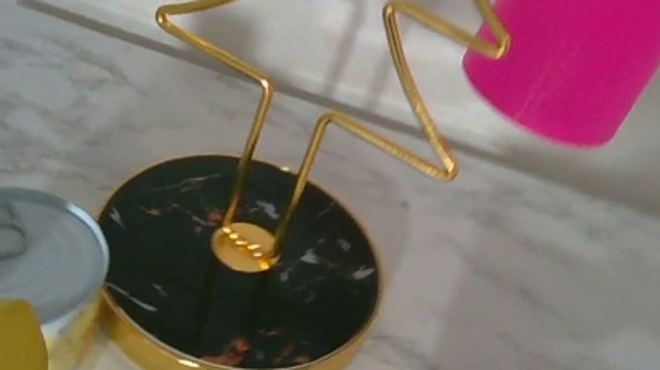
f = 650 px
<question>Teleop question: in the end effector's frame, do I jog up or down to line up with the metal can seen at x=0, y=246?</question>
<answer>Down</answer>
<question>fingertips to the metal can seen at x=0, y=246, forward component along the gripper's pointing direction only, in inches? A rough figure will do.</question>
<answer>5 inches</answer>
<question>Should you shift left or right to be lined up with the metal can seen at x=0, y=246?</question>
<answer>Left</answer>
